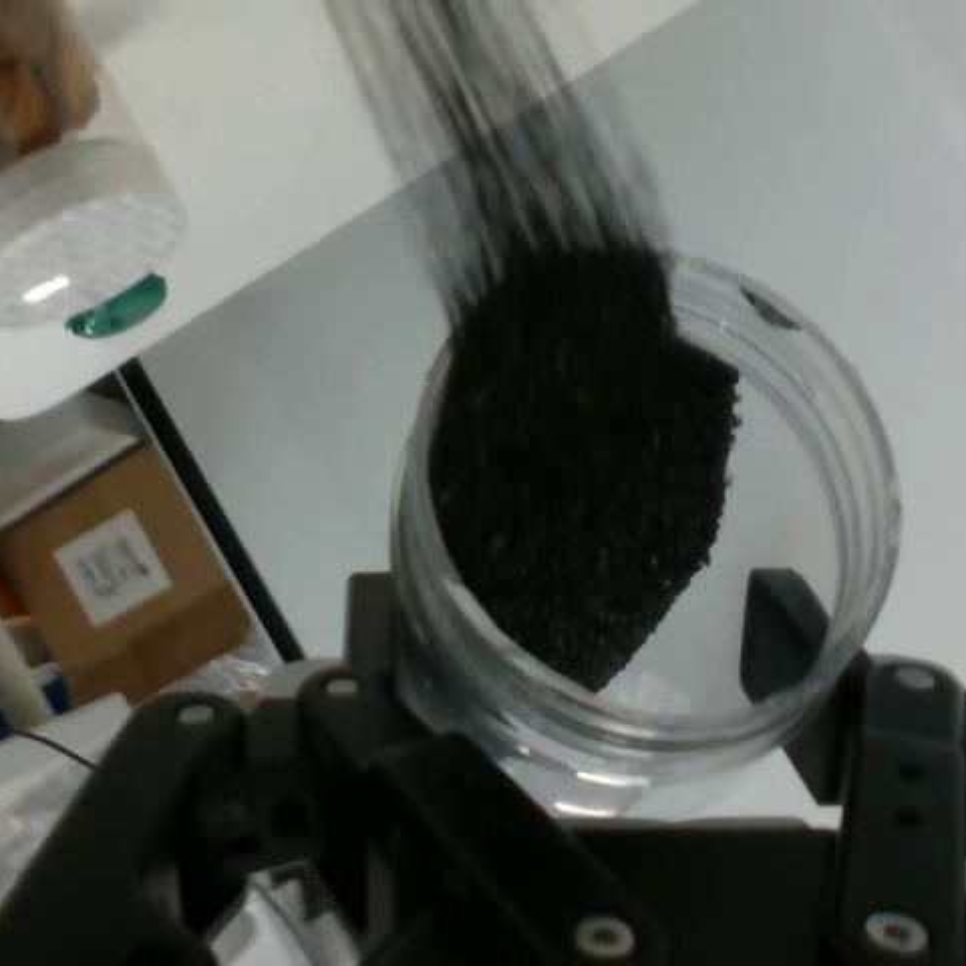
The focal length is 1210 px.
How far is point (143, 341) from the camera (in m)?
0.783
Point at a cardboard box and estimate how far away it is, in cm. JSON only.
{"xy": [117, 574], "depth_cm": 129.9}
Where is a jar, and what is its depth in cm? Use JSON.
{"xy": [33, 182], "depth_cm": 30.3}
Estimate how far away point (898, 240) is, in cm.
84.1
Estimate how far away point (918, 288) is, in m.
0.840
